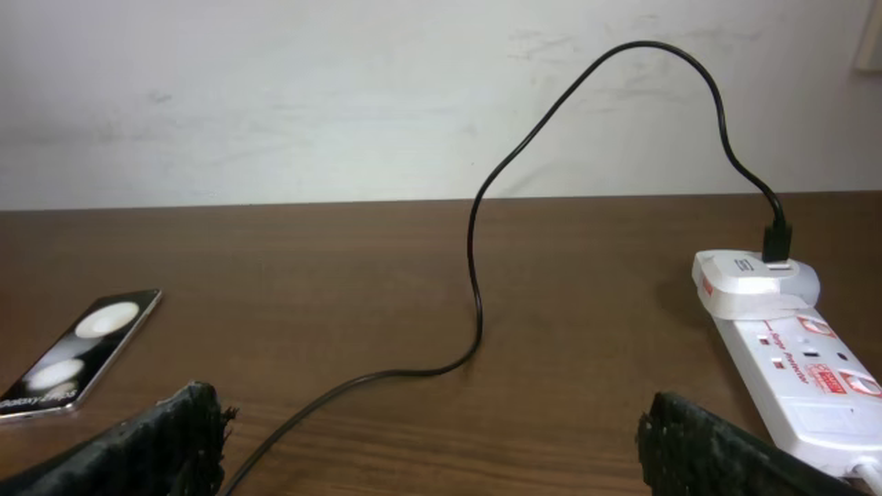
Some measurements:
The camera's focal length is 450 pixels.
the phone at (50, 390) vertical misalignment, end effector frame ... down: 19 cm
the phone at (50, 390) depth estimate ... 37 cm
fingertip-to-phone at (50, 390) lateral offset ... left: 32 cm
